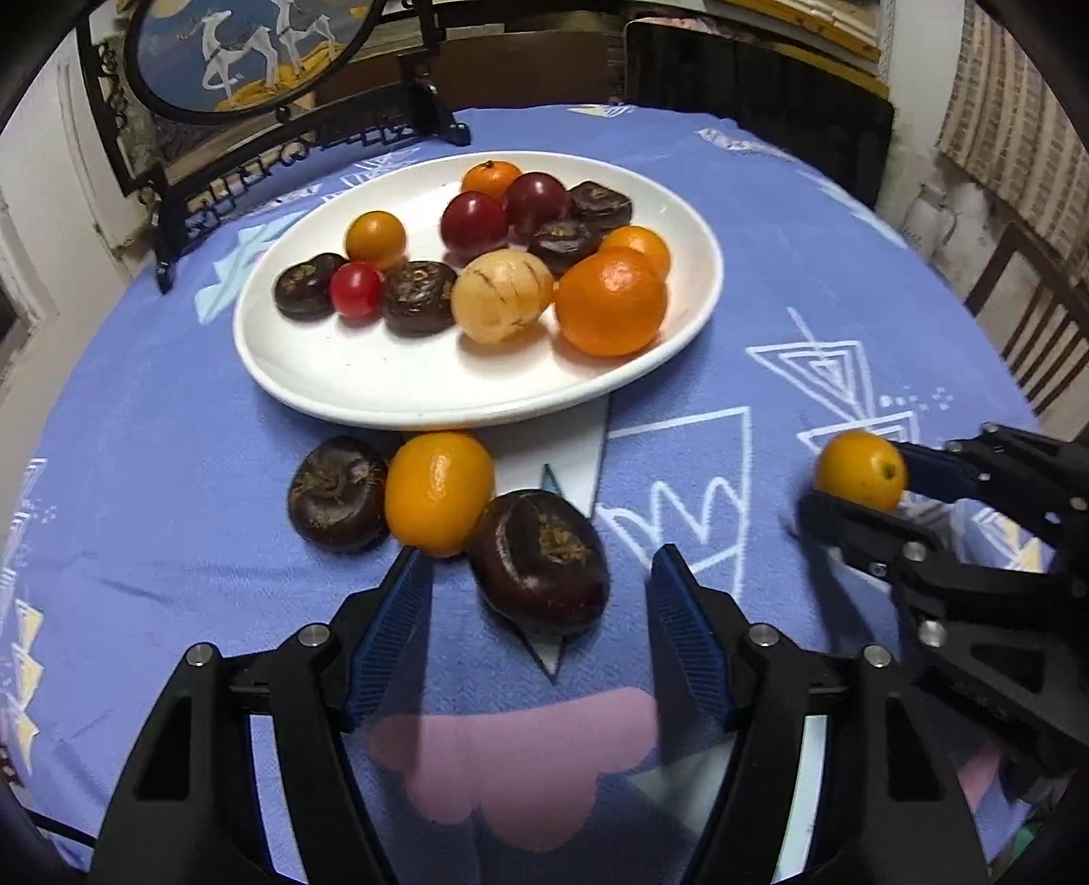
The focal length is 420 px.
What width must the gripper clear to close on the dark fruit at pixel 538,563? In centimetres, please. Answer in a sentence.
The span of the dark fruit at pixel 538,563 from edge to edge is 4.2 cm.

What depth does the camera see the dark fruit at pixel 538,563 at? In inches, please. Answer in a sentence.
In camera coordinates, the dark fruit at pixel 538,563 has a depth of 4.1 in.

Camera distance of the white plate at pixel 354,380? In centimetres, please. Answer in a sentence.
The white plate at pixel 354,380 appears at a camera distance of 16.7 cm.

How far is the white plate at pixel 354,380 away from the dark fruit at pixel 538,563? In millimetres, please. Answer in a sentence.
The Euclidean distance from the white plate at pixel 354,380 to the dark fruit at pixel 538,563 measures 116 mm.

